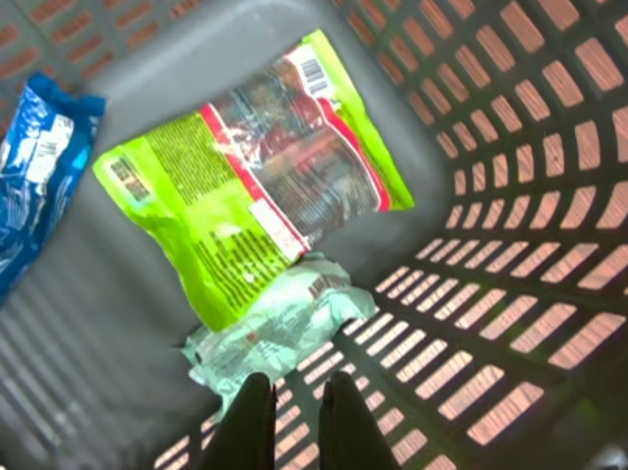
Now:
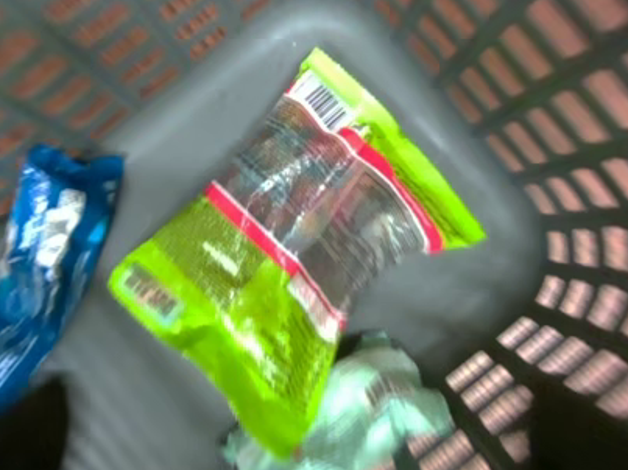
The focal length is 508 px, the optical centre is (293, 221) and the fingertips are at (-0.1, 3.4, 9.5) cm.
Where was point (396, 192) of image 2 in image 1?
[360, 160]
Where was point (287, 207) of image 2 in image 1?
[264, 142]
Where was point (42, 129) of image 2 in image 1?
[45, 58]
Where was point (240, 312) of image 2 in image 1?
[203, 212]
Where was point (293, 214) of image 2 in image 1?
[268, 149]
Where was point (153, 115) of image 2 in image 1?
[135, 64]
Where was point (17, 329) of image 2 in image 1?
[3, 240]
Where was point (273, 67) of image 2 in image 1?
[237, 34]
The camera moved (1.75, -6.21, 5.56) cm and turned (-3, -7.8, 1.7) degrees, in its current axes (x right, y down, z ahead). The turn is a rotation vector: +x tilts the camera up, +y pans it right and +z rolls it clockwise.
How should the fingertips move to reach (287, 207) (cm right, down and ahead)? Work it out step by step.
In image 1: (264, 142)
Lens distortion: small
Corrected for the turn = (264, 142) rotated by (3, 7.8, -1.7) degrees = (331, 114)
Shift in y = 114 - 207 = -93 px
Pixels from centre = 114 - 221 = -107 px
Depth = (focal length * move down - pixels from centre * move ahead) / shift = (508 * (-6.21) - (-107) * 5.56) / (-93) = (-3154.68 - (-594.92)) / (-93) = -2559.76 / (-93) = 27.5 cm
Right of the camera = (x - centre x) * depth / focal length = (287 - 293) * 27.5 / 508 = -0.3 cm
Down from the camera = (y - centre y) * depth / focal length = (207 - 221) * 27.5 / 508 = -0.8 cm
From the fingertips = (right, down, depth) - fingertips = (-0.3, -0.8, 27.5) - (-0.1, 3.4, 9.5) = (-0.2, -4.2, 18.0) cm
If I closed now, would that point be between the fingertips? no
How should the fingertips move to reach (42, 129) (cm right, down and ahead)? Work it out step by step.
In image 1: (45, 58)
Lens distortion: small
Corrected for the turn = (45, 58) rotated by (3, 7.8, -1.7) degrees = (118, 44)
Shift in y = 44 - 129 = -85 px
Pixels from centre = 44 - 221 = -177 px
Depth = (focal length * move down - pixels from centre * move ahead) / shift = (508 * (-6.21) - (-177) * 5.56) / (-85) = (-3154.68 - (-984.12)) / (-85) = -2170.56 / (-85) = 25.5 cm
Right of the camera = (x - centre x) * depth / focal length = (42 - 293) * 25.5 / 508 = -12.6 cm
Down from the camera = (y - centre y) * depth / focal length = (129 - 221) * 25.5 / 508 = -4.6 cm
From the fingertips = (right, down, depth) - fingertips = (-12.6, -4.6, 25.5) - (-0.1, 3.4, 9.5) = (-12.5, -8.0, 16.0) cm
If I closed now, would that point be between the fingertips? no
